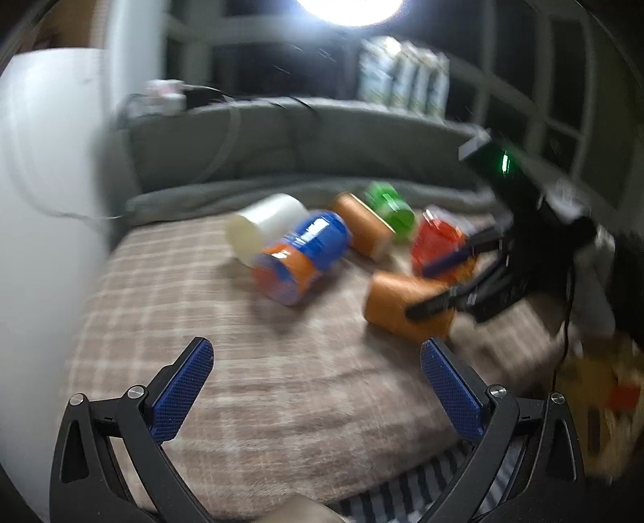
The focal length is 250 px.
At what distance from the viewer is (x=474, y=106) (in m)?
1.089

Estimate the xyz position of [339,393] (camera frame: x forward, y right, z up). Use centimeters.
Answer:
(19.5, 1.9, -10.8)

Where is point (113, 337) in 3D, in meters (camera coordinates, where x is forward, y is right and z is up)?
(0.203, -0.233, -0.080)

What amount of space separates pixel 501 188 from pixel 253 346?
24.9cm

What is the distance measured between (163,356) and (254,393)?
103mm

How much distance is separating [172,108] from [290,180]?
0.271m

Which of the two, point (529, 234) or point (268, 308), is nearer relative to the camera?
point (529, 234)

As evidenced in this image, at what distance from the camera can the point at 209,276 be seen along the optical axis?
0.297 meters

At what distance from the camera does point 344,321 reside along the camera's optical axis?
25.9cm

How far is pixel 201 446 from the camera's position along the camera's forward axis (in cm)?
14.3

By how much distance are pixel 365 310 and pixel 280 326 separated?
88 millimetres

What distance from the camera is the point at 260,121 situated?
0.384 m

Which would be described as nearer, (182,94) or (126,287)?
(126,287)

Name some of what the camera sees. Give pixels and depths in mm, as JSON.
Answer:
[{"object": "cushion", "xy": [242, 382], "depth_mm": 195}]

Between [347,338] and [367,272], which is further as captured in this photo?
[367,272]

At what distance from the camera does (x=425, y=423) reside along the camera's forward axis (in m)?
0.170

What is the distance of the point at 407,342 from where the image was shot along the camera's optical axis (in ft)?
0.785

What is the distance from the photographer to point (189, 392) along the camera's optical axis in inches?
3.11
